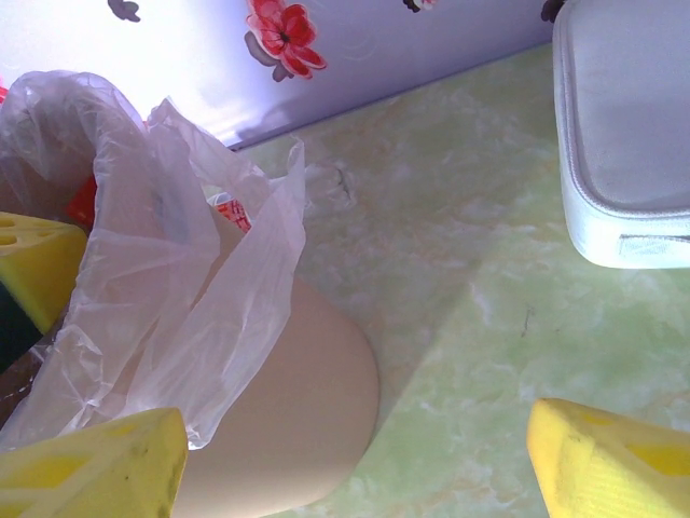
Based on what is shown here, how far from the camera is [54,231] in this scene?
16.2 centimetres

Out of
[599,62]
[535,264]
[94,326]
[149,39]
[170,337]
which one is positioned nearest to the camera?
[94,326]

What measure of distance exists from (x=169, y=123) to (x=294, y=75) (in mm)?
361

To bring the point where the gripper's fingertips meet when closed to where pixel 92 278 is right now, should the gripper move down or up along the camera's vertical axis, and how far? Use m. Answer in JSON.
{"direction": "up", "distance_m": 0.030}

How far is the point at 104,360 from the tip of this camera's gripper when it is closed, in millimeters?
84

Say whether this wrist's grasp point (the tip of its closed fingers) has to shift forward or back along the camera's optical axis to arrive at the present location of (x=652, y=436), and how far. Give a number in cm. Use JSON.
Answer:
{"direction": "back", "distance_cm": 2.2}

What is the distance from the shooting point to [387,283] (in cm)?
41.4

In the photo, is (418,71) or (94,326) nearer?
(94,326)

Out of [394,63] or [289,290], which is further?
[394,63]

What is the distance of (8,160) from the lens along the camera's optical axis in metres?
0.233

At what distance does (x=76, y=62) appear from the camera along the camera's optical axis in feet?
1.699

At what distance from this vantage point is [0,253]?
0.460ft

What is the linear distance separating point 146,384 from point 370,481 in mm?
263

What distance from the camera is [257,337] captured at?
0.177m

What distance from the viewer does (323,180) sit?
511 mm

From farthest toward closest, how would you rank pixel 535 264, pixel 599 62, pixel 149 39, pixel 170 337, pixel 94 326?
1. pixel 149 39
2. pixel 535 264
3. pixel 599 62
4. pixel 170 337
5. pixel 94 326

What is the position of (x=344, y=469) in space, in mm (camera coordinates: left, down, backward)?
(3, 168, -335)

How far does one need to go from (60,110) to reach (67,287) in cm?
9.6

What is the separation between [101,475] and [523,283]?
345 mm

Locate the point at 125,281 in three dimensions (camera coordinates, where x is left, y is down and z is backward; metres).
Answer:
(0.075, 0.007, -0.140)

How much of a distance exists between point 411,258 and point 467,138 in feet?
0.473

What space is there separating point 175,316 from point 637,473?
142 mm

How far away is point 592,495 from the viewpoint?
0.230ft

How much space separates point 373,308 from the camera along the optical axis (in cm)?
40.9

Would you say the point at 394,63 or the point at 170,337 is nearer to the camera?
the point at 170,337

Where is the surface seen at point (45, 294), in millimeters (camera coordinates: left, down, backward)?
(111, 13, -153)

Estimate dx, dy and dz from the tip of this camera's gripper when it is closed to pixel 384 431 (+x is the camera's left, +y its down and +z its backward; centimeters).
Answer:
(-2.9, 10.9, -26.4)
